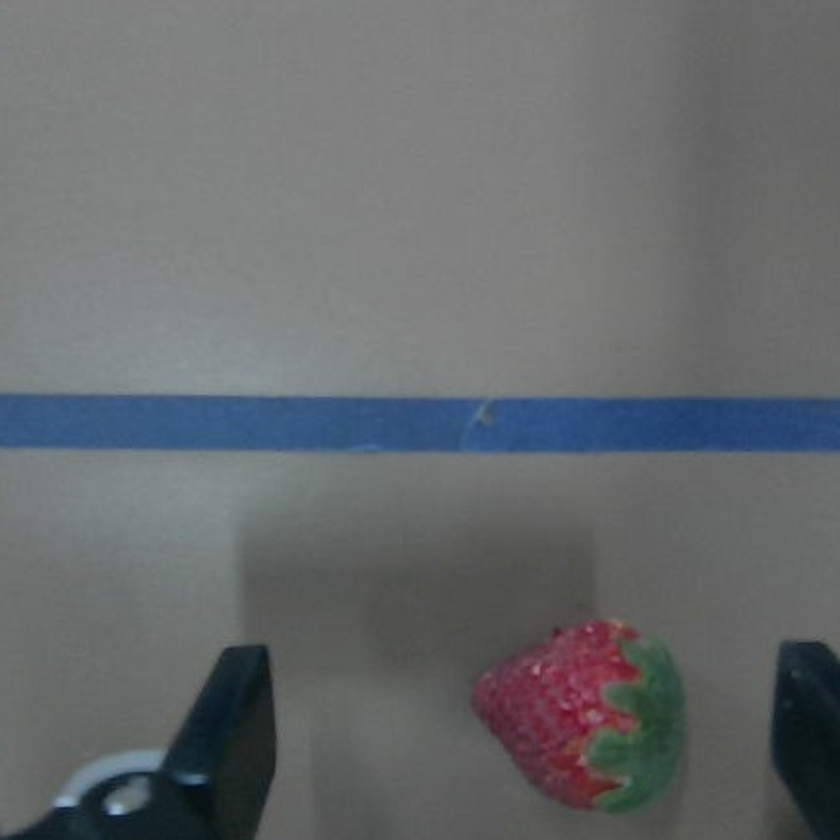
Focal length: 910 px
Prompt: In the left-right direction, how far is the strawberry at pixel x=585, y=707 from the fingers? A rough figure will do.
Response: right: 10 millimetres

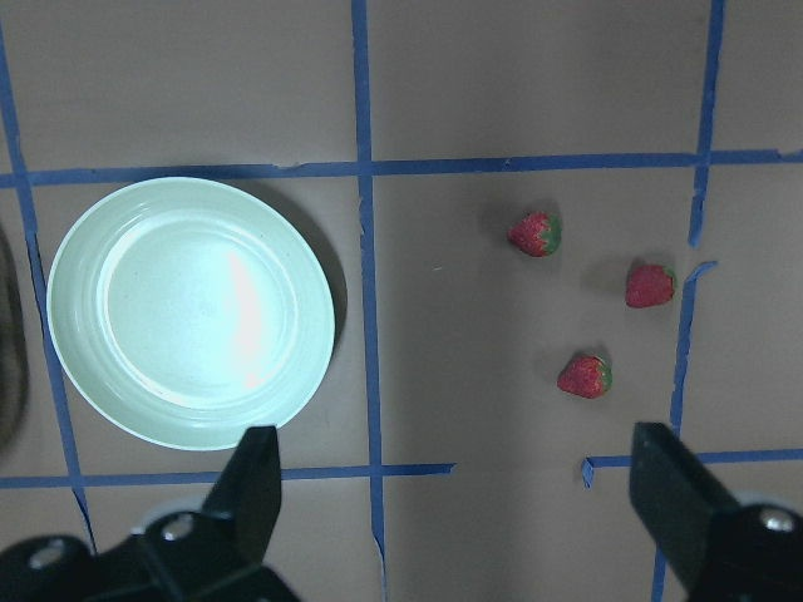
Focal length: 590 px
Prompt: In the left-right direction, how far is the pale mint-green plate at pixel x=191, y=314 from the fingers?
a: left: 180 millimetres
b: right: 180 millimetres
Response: a: left: 180 millimetres

